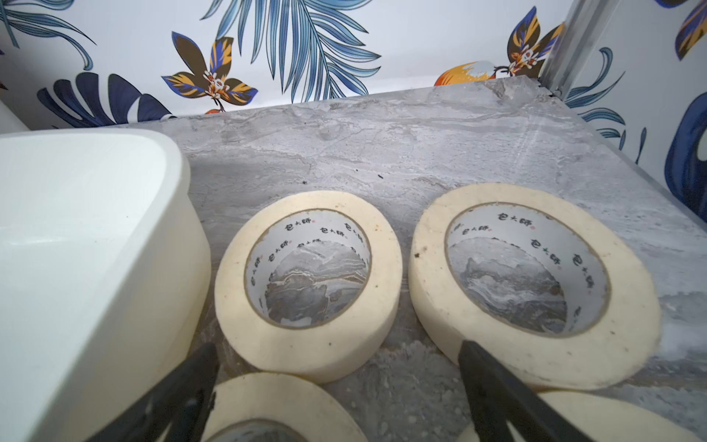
What is the remaining forward travel for the fingers to reach the shallow off-white plastic tub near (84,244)? Use a full sentence.
The fingertips would come level with the shallow off-white plastic tub after a forward move of 13.1 centimeters.

Quick one: depth of the roll near (317,352)? Use a full sentence.
The camera's distance to the roll near (317,352) comes out to 12.1 centimeters.

what's the side-to-side gap from the fingers to the roll near (317,352)
Use a full sentence.
With respect to the gripper tips, the lateral displacement of the roll near (317,352) is 1.3 centimeters to the left.

